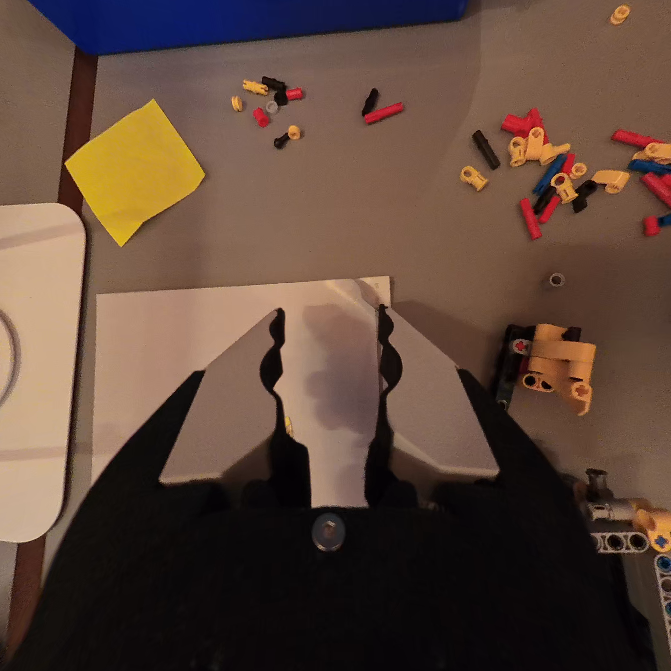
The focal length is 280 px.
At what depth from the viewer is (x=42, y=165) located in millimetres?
205

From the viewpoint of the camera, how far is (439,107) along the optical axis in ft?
0.566

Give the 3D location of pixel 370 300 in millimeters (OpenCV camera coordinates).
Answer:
(20, -21, 166)

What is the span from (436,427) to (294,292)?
0.404 feet

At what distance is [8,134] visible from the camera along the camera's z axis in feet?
0.693

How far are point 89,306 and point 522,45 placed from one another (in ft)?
1.050

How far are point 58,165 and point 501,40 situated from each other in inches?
12.14

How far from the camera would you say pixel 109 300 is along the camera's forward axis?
187mm

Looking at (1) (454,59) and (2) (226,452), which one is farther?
(1) (454,59)

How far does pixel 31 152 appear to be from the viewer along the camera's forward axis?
0.207 metres

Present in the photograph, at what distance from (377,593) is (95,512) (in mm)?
56

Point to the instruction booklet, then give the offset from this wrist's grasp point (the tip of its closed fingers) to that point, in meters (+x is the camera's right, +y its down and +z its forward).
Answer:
(203, 345), offset (-0.083, 0.020, 0.025)

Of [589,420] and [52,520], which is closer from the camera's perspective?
[589,420]

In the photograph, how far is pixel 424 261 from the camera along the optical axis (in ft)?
0.548

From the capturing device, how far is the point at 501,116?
6.59 inches

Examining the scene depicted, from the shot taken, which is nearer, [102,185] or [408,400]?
[408,400]

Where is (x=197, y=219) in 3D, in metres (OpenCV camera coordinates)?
(-0.092, -0.077, 0.187)

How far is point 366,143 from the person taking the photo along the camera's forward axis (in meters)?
0.177
